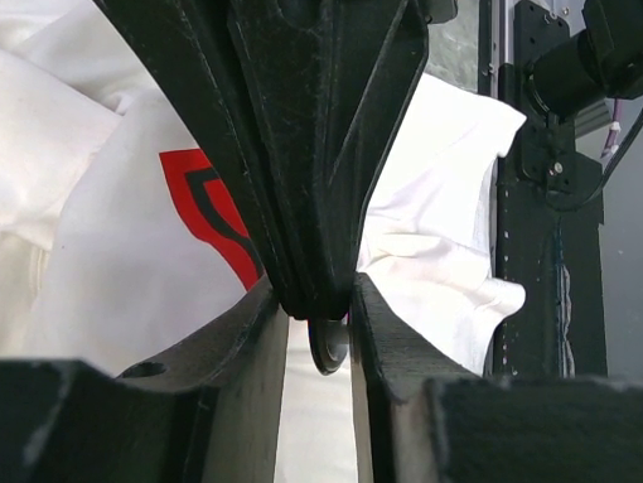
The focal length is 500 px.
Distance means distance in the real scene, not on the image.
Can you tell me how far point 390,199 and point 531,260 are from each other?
0.475 feet

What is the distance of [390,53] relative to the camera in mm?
126

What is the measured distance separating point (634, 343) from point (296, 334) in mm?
334

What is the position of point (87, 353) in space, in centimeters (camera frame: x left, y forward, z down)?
(8.3, 17.9, 4.0)

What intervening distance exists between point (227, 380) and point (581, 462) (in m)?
0.052

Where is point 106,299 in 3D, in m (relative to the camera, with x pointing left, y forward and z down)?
(0.076, 0.179, 0.021)

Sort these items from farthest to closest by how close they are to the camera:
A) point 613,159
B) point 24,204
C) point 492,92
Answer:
point 492,92 > point 613,159 > point 24,204

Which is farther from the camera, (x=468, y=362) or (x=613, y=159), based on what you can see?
(x=613, y=159)

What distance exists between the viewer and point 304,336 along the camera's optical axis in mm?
315

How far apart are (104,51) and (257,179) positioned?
0.234m

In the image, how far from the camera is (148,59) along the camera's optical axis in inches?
3.45

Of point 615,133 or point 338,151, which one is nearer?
point 338,151

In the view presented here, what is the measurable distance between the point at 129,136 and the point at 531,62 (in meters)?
0.393

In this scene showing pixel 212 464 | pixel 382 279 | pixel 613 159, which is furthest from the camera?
pixel 613 159

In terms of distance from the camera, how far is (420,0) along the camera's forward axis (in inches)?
4.55

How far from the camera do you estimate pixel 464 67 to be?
0.435 m

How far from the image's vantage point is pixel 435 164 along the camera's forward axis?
38.8 centimetres

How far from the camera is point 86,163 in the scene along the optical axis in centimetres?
25.9

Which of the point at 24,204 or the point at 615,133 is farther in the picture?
the point at 615,133

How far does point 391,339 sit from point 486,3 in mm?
478

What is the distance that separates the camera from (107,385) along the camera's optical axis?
41 millimetres

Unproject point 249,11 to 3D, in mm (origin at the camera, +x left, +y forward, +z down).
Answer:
(11, 76, -36)

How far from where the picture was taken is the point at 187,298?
168mm
